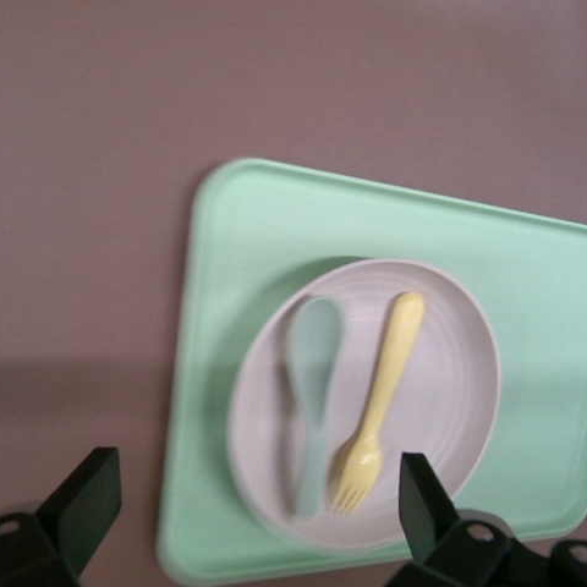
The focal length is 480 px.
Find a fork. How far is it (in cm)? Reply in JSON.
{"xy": [361, 453], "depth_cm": 31.3}
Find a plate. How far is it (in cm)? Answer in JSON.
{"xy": [442, 410], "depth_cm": 34.1}
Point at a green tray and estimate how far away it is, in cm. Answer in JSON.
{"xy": [553, 284], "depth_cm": 37.6}
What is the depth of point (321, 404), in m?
0.30
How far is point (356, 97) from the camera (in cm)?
29.5
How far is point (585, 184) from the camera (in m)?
0.37
